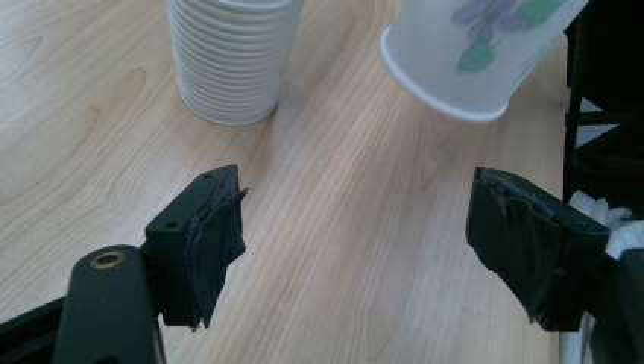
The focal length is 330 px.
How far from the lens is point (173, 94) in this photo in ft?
0.752

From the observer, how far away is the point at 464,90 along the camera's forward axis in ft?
0.450

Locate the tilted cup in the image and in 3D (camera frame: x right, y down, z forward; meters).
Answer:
(479, 52), at (0.061, -0.049, 0.124)

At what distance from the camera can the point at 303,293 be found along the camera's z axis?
0.193m

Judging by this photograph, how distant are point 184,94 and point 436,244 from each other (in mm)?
203

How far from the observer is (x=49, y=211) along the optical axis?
0.176 m

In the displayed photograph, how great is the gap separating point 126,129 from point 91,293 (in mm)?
180

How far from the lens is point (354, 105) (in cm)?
27.1

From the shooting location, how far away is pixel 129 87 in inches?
8.75

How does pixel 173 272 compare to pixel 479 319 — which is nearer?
pixel 173 272

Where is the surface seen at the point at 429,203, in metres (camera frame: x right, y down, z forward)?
(0.082, 0.017, 0.247)

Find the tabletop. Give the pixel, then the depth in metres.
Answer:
(365, 251), 0.216 metres

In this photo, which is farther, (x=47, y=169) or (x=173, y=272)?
(x=47, y=169)

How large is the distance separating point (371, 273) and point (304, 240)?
0.157 ft

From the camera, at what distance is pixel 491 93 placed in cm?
13.8

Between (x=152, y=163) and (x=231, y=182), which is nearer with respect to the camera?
(x=231, y=182)

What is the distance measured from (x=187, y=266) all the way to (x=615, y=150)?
0.403m

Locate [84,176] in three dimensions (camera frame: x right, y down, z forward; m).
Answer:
(-0.137, -0.003, 0.189)

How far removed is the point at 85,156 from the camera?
0.637 feet
